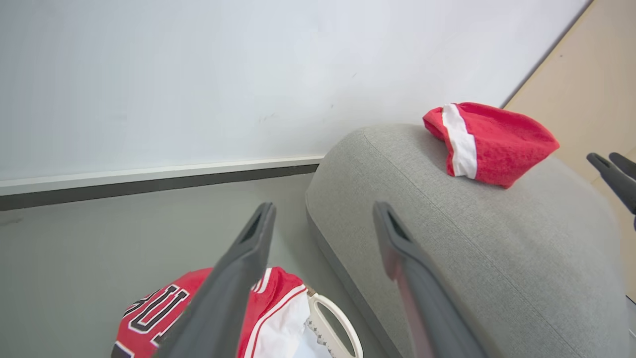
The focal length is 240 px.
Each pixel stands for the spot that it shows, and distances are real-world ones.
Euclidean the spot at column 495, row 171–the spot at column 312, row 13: 0.455 metres
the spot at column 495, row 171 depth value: 0.380 metres
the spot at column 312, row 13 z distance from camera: 0.487 metres
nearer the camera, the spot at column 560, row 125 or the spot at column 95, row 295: The spot at column 95, row 295
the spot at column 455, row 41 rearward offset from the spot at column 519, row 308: 0.481 metres
